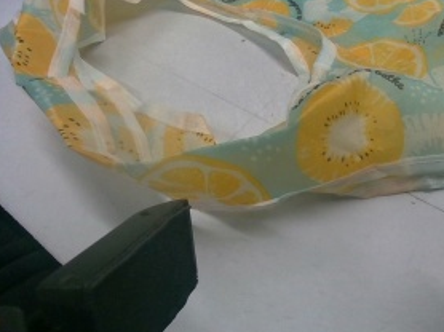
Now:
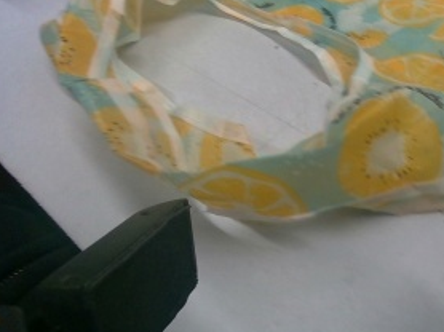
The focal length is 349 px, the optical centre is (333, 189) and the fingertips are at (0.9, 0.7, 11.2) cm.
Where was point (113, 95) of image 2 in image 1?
[71, 92]
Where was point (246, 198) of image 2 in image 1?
[207, 187]
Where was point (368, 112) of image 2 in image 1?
[325, 95]
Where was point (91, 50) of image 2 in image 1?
[51, 50]
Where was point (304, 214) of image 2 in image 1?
[267, 201]
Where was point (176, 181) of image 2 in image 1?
[133, 173]
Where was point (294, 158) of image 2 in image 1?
[250, 144]
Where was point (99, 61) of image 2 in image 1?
[60, 61]
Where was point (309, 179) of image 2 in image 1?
[267, 164]
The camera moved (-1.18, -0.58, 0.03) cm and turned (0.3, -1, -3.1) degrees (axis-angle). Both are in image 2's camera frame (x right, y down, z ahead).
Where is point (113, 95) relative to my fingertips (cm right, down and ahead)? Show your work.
In image 1: (71, 92)
Lens distortion: small
Without the rotation = (71, 92) rotated by (-0.3, 1, 3.1) degrees = (86, 82)
Shift in x = 86 - 113 = -27 px
Pixels from centre = 86 - 333 = -247 px
Depth = (focal length * move right - pixels from centre * move ahead) / shift = (349 * (-1.18) - (-247) * 0.03) / (-27) = (-411.82 - (-7.41)) / (-27) = -404.41 / (-27) = 15.0 cm
Right of the camera = (x - centre x) * depth / focal length = (113 - 333) * 15.0 / 349 = -9.5 cm
Down from the camera = (y - centre y) * depth / focal length = (95 - 189) * 15.0 / 349 = -4.0 cm
Offset = (right, down, depth) - fingertips = (-9.5, -4.0, 15.0) - (0.9, 0.7, 11.2) = (-10.4, -4.7, 3.8) cm
Between the fingers? no
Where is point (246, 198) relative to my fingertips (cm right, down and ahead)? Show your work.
In image 1: (207, 187)
Lens distortion: small
Without the rotation = (207, 187) rotated by (-0.3, 1, 3.1) degrees = (214, 182)
Shift in x = 214 - 246 = -32 px
Pixels from centre = 214 - 333 = -119 px
Depth = (focal length * move right - pixels from centre * move ahead) / shift = (349 * (-1.18) - (-119) * 0.03) / (-32) = (-411.82 - (-3.57)) / (-32) = -408.25 / (-32) = 12.8 cm
Right of the camera = (x - centre x) * depth / focal length = (246 - 333) * 12.8 / 349 = -3.2 cm
Down from the camera = (y - centre y) * depth / focal length = (198 - 189) * 12.8 / 349 = 0.3 cm
Offset = (right, down, depth) - fingertips = (-3.2, 0.3, 12.8) - (0.9, 0.7, 11.2) = (-4.1, -0.4, 1.6) cm
Between the fingers? no
